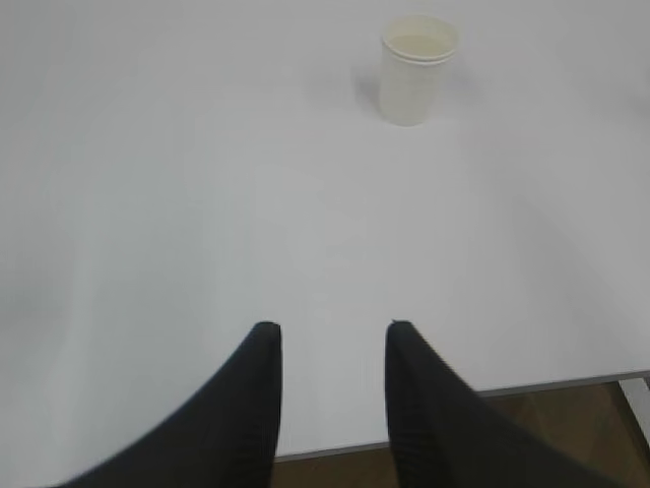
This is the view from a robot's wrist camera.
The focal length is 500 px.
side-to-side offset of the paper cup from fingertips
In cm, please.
Right 8.5 cm
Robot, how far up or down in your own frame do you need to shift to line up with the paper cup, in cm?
Up 6.5 cm
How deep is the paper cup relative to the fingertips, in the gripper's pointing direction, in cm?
41.4 cm
